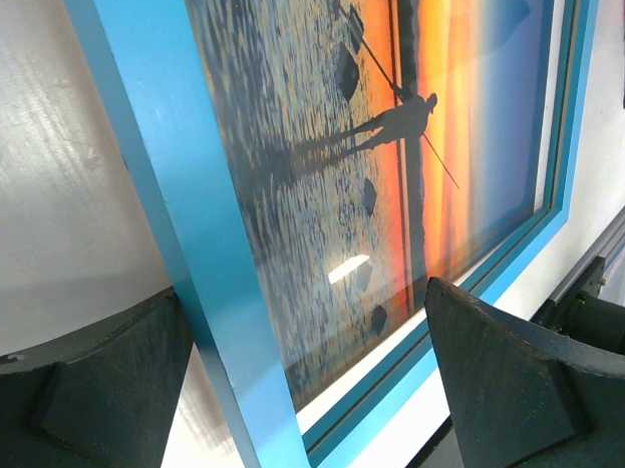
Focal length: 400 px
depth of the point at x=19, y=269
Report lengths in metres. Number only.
0.112
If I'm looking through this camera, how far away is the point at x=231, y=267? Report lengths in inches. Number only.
5.0
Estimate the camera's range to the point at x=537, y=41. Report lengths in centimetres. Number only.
26.0
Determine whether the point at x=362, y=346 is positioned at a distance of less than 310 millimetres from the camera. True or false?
true
